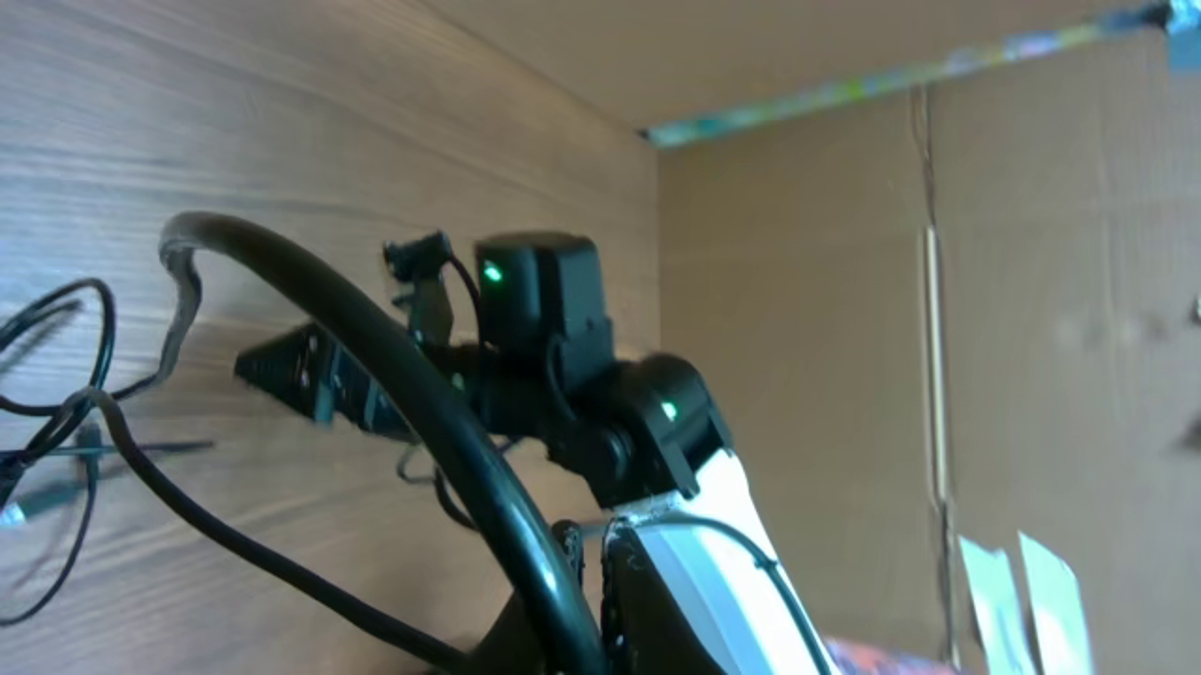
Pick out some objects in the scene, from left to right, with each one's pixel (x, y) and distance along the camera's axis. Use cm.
1. brown cardboard panel: [342, 130], 60.4 cm
2. brown cardboard panel: [640, 62], 83.9 cm
3. brown cardboard panel: [811, 359], 94.8 cm
4. brown cardboard panel: [845, 177], 93.0 cm

